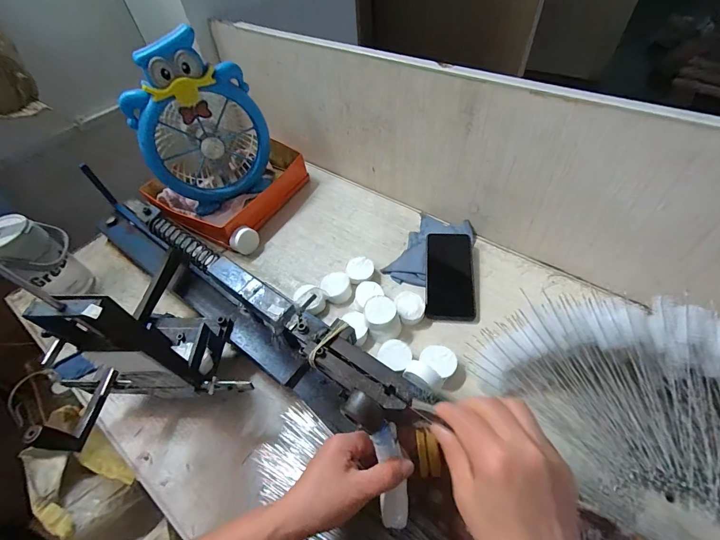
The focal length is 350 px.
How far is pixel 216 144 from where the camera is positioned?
64.9 cm

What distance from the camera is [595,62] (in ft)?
6.400

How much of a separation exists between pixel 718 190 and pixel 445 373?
0.376 m

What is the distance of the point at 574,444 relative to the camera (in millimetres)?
425

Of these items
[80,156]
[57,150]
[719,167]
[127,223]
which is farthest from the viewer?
[80,156]

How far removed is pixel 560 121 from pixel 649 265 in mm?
242

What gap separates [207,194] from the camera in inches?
27.54

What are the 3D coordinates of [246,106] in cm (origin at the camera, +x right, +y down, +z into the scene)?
(-21.8, -31.4, 66.4)

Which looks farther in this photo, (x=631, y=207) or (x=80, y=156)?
(x=80, y=156)

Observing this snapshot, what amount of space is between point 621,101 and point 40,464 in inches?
38.92

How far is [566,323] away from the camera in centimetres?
43.8

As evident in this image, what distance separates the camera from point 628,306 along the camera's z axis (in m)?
0.436

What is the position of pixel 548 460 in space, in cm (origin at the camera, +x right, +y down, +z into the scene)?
(12.2, 12.3, 22.5)

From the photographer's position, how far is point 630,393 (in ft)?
1.391

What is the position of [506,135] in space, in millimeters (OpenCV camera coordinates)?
(209, -193, 494)

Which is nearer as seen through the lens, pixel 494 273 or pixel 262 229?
pixel 494 273

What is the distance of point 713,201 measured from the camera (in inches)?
15.66

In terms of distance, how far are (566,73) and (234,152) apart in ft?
6.608

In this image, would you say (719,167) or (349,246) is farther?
(349,246)

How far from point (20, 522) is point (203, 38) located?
137.4 cm

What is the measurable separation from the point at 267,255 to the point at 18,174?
558 millimetres

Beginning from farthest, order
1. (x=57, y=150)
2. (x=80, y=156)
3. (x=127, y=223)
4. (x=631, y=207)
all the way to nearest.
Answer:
(x=80, y=156) → (x=57, y=150) → (x=127, y=223) → (x=631, y=207)

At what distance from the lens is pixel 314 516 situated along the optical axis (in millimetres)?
294
